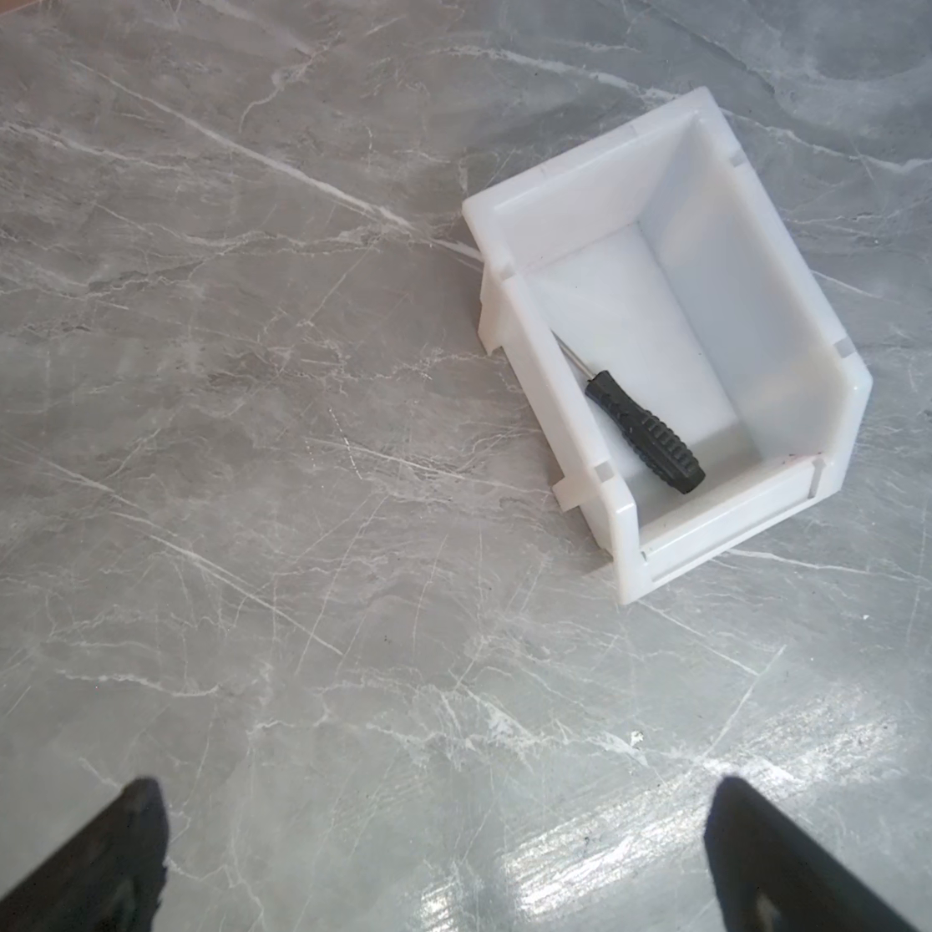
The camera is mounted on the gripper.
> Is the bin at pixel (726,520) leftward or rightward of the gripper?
right
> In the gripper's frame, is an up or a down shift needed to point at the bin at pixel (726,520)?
Shift down.
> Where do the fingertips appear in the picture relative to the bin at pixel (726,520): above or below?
In the picture, the fingertips are below the bin at pixel (726,520).
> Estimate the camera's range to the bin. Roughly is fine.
Maybe 0.26m.
